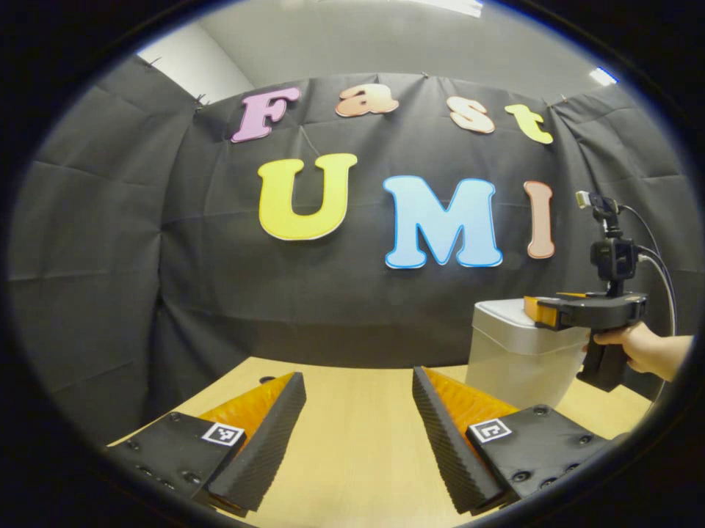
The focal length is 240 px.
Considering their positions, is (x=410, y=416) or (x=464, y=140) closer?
(x=410, y=416)

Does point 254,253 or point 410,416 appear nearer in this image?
point 410,416

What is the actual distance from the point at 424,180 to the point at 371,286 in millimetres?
386

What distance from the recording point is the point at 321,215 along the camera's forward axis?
0.657 m

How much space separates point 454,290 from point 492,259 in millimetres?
155

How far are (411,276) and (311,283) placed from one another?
28.9cm

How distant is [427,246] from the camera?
636 mm

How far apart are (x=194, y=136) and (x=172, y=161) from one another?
162 mm

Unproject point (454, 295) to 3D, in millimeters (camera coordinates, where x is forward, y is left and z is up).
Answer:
(635, -299, -102)

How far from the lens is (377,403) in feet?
1.602

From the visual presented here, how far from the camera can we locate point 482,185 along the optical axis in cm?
59.6

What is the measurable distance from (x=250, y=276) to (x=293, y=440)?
0.537 metres

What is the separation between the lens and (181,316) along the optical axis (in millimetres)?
713

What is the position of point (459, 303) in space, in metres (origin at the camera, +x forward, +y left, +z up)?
(0.636, -0.316, -0.133)

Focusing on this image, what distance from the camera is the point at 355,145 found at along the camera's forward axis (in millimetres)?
655

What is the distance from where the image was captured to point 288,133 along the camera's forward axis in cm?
67.4

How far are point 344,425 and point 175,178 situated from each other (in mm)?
1117

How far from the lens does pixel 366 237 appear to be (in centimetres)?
65.3

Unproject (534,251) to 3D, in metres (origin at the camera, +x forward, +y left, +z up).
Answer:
(0.564, -0.557, 0.047)

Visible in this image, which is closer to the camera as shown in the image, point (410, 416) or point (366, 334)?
point (410, 416)

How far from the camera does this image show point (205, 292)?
70.0 cm
